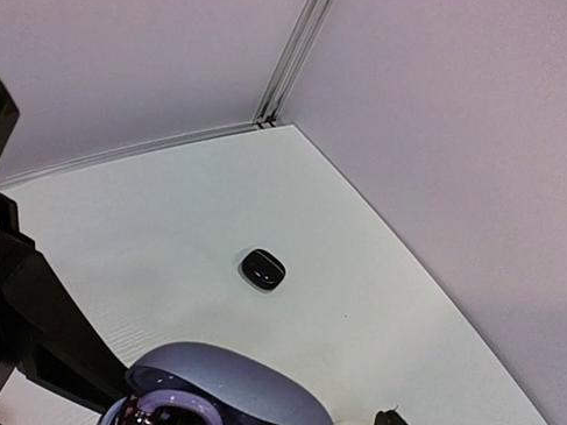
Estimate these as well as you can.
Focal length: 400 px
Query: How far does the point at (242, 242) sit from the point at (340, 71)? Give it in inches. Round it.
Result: ~14 inches
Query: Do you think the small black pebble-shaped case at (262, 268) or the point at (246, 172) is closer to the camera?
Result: The small black pebble-shaped case at (262, 268)
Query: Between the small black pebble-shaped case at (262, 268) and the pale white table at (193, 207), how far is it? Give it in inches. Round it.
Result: ~5 inches
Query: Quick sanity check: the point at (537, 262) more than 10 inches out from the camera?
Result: Yes
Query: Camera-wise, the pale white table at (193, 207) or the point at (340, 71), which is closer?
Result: The pale white table at (193, 207)
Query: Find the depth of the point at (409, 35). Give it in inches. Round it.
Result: ~22 inches
